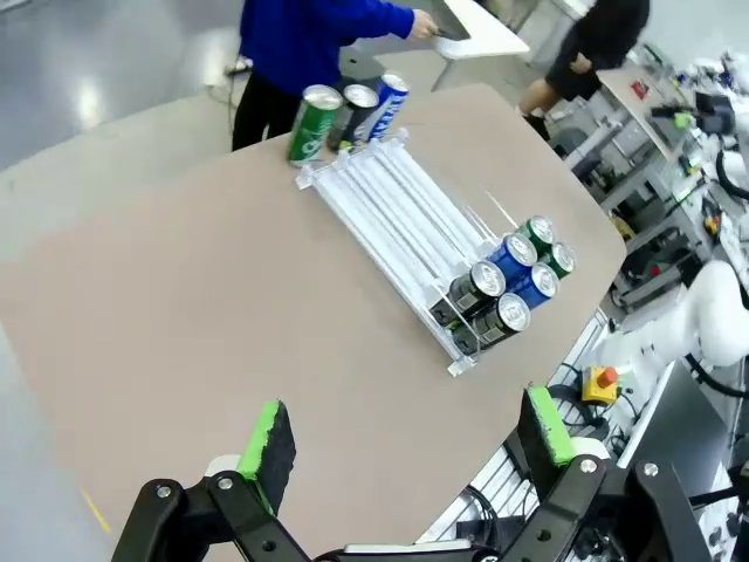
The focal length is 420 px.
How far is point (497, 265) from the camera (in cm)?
56.5
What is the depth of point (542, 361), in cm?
68.2
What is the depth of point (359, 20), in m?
0.814
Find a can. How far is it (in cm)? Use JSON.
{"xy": [321, 100], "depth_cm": 55.0}
